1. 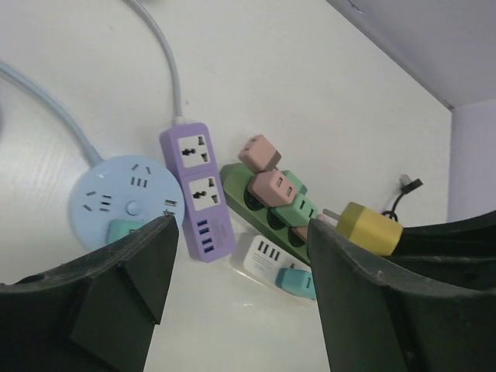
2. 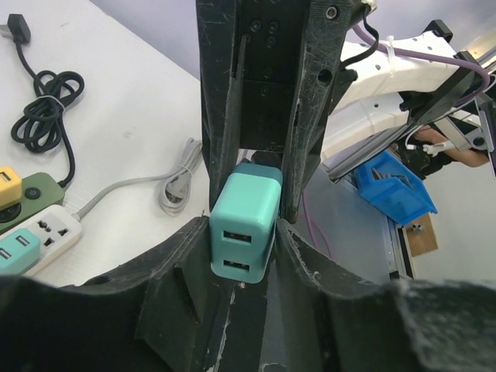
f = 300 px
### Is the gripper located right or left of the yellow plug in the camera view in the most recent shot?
right

